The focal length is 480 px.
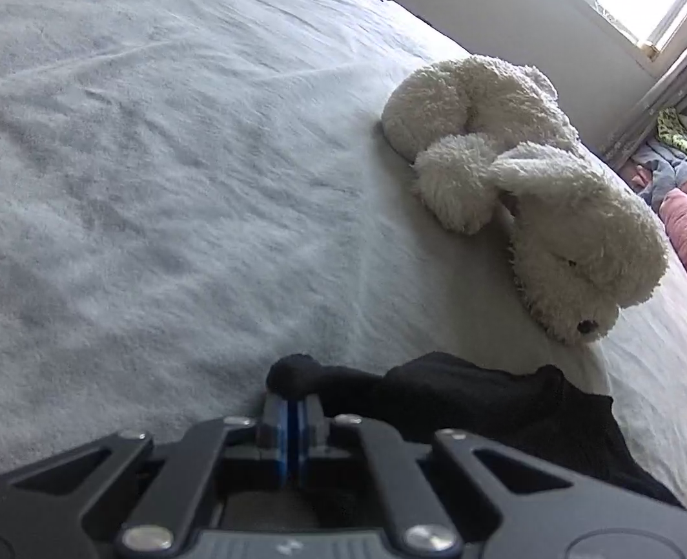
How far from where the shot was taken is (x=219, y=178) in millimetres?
233

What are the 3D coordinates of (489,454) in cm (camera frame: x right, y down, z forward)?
(3.0, 3.5, 9.1)

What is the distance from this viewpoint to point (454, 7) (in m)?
1.993

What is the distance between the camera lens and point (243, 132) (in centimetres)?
27.1

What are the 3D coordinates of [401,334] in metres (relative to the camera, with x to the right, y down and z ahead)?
(0.028, 0.026, 0.227)

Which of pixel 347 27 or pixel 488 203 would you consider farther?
pixel 347 27

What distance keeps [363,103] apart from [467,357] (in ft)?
0.873

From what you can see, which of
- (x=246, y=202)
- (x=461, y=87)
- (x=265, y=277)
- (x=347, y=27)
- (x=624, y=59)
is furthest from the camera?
(x=624, y=59)

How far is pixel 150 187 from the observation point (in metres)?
0.200

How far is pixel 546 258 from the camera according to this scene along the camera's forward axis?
310mm

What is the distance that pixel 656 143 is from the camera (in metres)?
1.744

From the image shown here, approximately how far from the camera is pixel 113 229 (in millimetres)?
174

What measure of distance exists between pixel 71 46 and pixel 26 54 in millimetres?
35

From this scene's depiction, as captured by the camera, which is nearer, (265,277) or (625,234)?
(265,277)

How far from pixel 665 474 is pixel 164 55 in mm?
487

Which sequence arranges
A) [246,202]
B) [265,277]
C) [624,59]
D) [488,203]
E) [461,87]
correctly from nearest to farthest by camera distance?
[265,277], [246,202], [488,203], [461,87], [624,59]

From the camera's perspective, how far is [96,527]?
6.2 centimetres

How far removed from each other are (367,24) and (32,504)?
80.7 cm

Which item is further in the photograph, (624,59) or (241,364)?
(624,59)

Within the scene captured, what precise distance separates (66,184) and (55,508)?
156 mm

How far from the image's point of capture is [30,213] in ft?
0.508

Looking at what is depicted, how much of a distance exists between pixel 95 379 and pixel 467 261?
243mm

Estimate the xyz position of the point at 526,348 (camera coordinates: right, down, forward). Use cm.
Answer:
(11.6, 4.3, 28.7)
